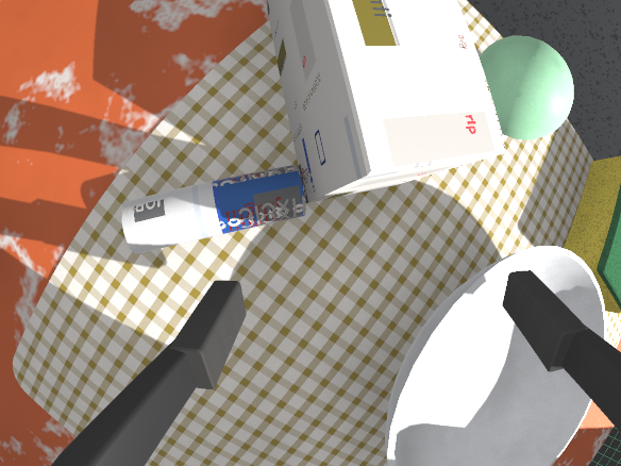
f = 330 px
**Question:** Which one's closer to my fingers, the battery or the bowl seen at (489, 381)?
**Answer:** battery

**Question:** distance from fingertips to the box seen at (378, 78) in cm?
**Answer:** 6.8

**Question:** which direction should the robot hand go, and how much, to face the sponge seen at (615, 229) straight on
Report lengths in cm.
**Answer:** 15.6 to the right, 0.4 up

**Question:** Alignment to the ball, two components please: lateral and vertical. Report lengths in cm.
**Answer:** 7.1 to the right, 7.6 up

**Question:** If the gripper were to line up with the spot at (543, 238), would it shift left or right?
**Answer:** right

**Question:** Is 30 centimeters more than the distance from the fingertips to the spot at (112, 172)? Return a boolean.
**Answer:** true

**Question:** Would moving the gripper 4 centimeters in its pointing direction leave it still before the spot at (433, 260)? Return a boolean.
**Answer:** true

